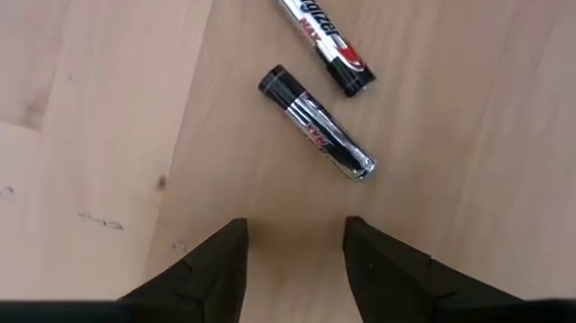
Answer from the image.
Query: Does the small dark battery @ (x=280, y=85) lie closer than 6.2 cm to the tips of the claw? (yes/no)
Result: yes
